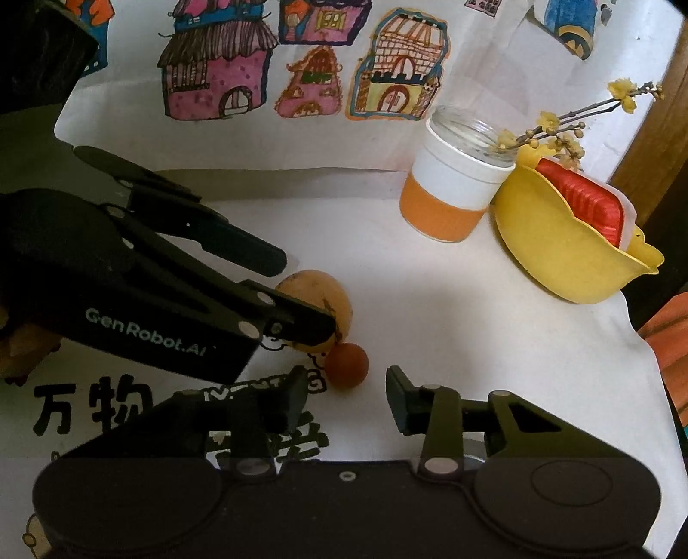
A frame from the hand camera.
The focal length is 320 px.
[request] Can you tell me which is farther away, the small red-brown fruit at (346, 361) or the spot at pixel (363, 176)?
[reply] The spot at pixel (363, 176)
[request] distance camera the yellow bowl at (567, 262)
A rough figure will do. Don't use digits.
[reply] Twenty-three centimetres
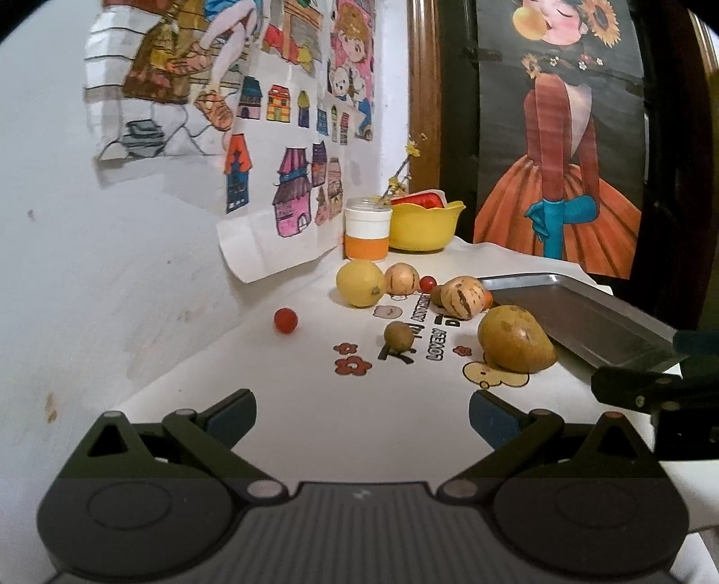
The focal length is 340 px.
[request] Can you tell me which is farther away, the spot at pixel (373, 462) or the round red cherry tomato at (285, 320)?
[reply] The round red cherry tomato at (285, 320)
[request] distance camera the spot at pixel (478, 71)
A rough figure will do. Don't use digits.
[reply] Seventy-seven centimetres
